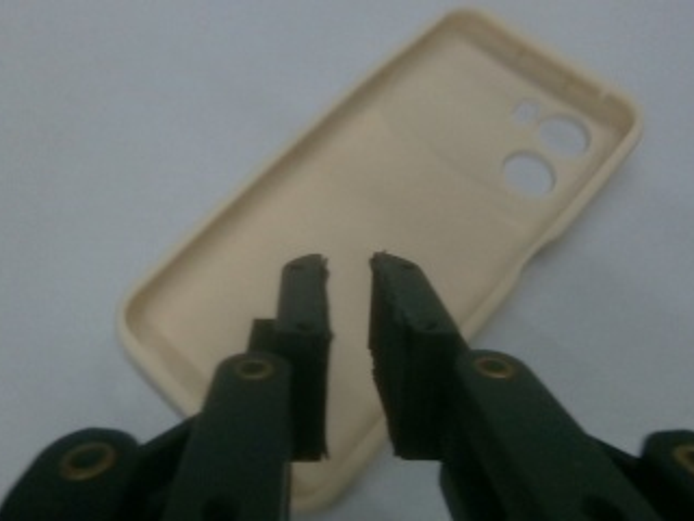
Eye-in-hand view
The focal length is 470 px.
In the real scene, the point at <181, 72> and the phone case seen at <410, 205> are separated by 0.10 m, point to point.
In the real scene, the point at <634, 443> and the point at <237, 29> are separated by 0.19 m, point to point.
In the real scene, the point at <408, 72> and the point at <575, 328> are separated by 0.11 m, point to point.
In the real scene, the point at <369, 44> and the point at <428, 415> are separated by 0.15 m, point to point.
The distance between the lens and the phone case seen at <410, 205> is 0.15 m.
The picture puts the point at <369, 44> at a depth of 0.18 m.
